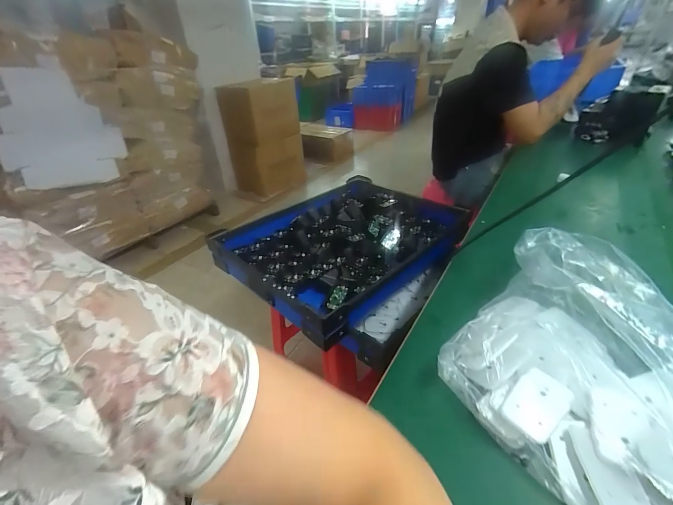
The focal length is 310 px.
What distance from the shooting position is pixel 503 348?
0.34m

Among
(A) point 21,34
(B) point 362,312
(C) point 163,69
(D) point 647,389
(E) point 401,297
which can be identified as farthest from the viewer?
(C) point 163,69

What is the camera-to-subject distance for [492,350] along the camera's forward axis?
0.34 m

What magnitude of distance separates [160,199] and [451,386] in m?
1.75

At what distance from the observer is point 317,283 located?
726mm

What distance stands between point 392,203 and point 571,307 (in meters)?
0.65

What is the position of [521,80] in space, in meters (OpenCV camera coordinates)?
(0.597, -0.556, 1.014)

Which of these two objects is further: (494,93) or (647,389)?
(494,93)

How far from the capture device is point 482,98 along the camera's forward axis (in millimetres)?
1113

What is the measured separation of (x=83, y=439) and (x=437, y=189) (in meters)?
1.28

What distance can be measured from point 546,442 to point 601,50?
1.01m

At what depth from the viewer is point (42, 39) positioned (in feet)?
3.54

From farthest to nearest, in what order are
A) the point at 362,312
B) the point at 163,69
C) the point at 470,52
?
the point at 163,69
the point at 470,52
the point at 362,312

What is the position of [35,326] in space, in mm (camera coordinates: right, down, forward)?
(-102, 25, 106)

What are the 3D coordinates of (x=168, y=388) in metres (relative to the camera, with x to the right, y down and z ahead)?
(-0.077, 0.062, 0.144)

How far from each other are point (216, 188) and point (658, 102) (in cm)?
199.2

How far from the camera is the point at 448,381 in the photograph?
34.4cm

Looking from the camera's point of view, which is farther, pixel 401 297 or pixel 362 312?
pixel 401 297

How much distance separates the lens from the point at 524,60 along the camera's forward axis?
0.94m

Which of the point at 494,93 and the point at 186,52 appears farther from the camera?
the point at 186,52

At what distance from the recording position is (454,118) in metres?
1.24

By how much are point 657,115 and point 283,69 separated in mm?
2301

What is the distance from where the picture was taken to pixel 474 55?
2.939 feet
